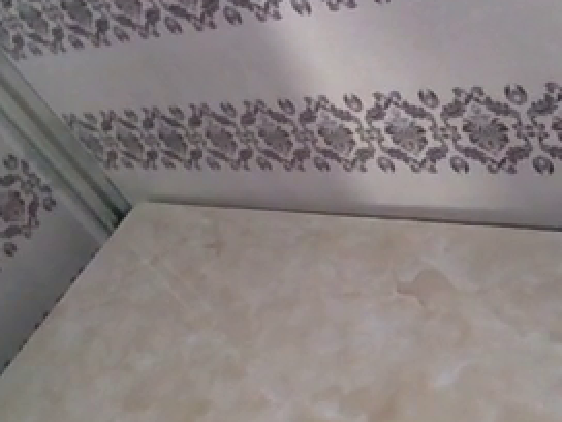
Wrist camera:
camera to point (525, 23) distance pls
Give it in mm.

426

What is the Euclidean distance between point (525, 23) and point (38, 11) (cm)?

40.1

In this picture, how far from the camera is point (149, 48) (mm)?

621

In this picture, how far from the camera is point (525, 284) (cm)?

48.9

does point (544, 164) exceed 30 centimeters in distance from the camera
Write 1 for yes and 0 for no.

1

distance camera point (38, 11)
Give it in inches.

26.1

